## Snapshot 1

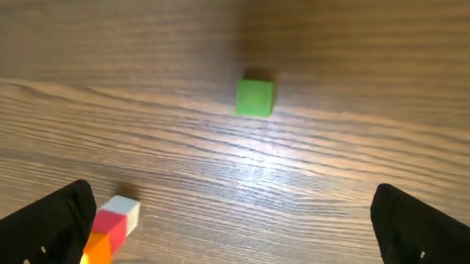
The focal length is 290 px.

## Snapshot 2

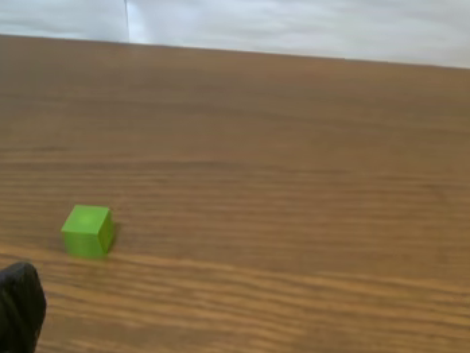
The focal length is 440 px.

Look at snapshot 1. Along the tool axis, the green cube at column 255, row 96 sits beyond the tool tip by 0.13 metres.
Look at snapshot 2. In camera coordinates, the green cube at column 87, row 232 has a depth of 0.31 metres.
